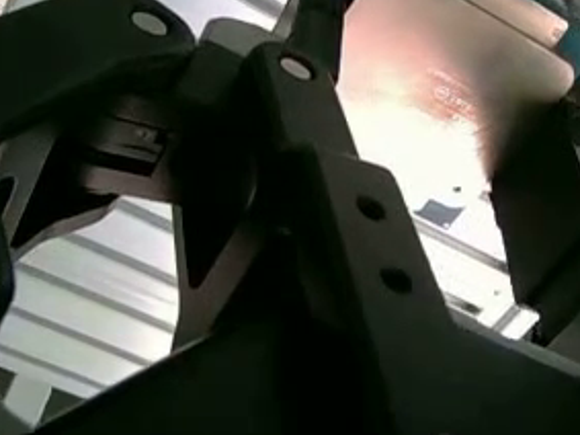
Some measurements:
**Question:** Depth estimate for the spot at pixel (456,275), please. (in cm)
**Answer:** It's roughly 51.4 cm from the lens.

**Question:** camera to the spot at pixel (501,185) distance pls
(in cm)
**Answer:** The spot at pixel (501,185) sits about 15.2 cm away.

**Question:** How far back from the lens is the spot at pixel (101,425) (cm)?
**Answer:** Close to 6.5 cm.

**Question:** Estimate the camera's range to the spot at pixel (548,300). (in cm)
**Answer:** Depth: 12.9 cm.

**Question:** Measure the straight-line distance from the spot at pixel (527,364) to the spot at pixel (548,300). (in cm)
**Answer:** 4.7 cm

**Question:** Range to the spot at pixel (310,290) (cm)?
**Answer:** Looks like 8.1 cm.

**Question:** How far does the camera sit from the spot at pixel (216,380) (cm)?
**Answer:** About 7.2 cm.

